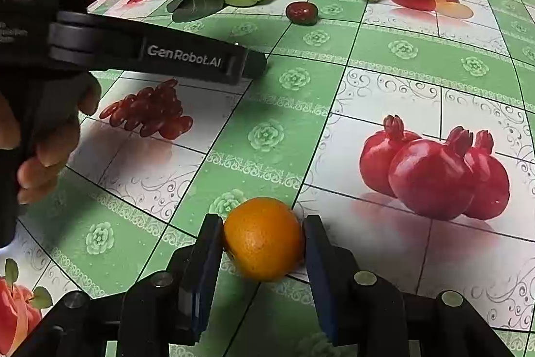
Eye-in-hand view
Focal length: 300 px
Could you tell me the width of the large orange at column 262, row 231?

Width-wise, the large orange at column 262, row 231 comes in at 2.9 centimetres.

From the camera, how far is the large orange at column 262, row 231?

The camera sees the large orange at column 262, row 231 at a depth of 10.5 centimetres.

